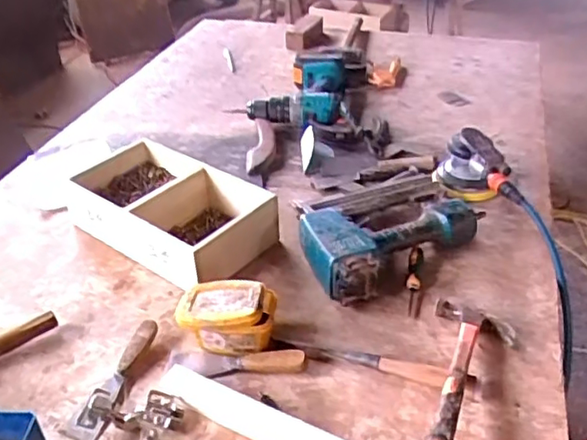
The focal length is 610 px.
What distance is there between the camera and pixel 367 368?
73.1 centimetres

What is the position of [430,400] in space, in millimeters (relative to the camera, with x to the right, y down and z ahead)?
(156, 205, 694)

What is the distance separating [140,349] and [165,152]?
0.40 meters

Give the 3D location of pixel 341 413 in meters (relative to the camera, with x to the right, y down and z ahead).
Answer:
(0.055, 0.218, 0.686)

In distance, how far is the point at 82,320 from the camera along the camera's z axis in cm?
82.5

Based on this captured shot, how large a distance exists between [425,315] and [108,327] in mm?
420

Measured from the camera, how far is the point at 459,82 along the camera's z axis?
4.660 ft

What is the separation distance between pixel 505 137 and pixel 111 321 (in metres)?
0.82

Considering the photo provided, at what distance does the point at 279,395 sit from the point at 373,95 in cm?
85.0

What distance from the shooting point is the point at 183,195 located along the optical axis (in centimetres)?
95.1

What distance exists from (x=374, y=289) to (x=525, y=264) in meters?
0.24

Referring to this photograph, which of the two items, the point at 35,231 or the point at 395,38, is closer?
the point at 35,231

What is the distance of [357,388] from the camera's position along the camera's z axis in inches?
28.24

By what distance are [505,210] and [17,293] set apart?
2.460ft

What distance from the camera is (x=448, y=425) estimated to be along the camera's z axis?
23.56 inches

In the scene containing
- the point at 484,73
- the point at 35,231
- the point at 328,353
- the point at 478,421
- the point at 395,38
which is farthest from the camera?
the point at 395,38

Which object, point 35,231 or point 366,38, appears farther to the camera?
point 366,38

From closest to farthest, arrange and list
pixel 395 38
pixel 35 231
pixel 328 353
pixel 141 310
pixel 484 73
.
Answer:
1. pixel 328 353
2. pixel 141 310
3. pixel 35 231
4. pixel 484 73
5. pixel 395 38

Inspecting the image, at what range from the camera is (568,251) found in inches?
87.83

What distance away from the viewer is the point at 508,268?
88.0 centimetres

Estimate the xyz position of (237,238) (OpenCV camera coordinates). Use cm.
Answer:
(-7.9, 2.5, 86.0)

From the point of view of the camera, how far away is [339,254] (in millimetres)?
793
